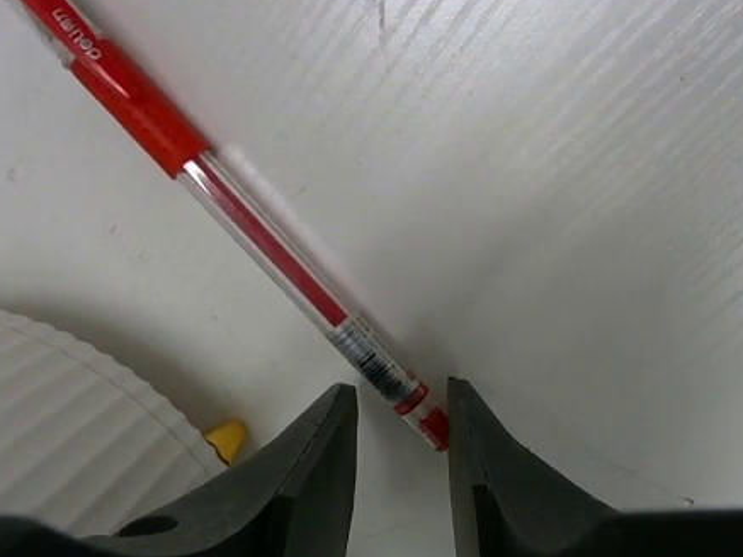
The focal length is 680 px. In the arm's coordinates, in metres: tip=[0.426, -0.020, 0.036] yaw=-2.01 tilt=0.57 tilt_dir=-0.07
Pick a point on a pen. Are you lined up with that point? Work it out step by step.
Pen: at (99, 65)
Where the gripper would land: (403, 391)
Gap right in the picture: about -0.060 m
Gap up in the picture: about 0.070 m
Picture right, in the arm's axes = (cos(yaw), sin(yaw)) = (cos(-2.01), sin(-2.01)) = (-0.425, -0.905)
Picture up, in the arm's axes = (-sin(yaw), cos(yaw)) = (0.905, -0.425)
Move = gap right * picture right + gap up * picture up = -0.060 * (-0.425, -0.905) + 0.070 * (0.905, -0.425) = (0.089, 0.025) m
Target = tip + move = (0.426, -0.020) + (0.089, 0.025) = (0.515, 0.005) m
Distance to move = sqrt(0.089^2 + 0.025^2) = 0.092 m
Lined up (within 0.02 m)? 0.092 >= 0.02, so no
